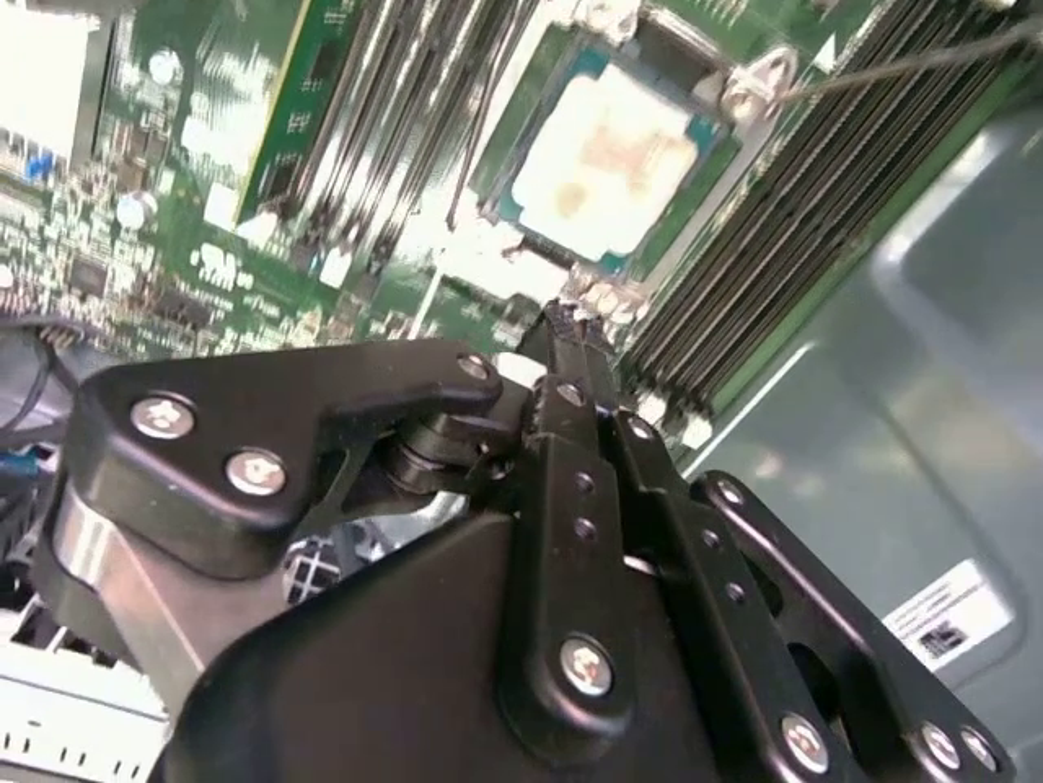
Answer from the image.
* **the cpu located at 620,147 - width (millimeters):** 43
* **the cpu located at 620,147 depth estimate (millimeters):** 183
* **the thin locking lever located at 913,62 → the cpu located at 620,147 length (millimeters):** 82
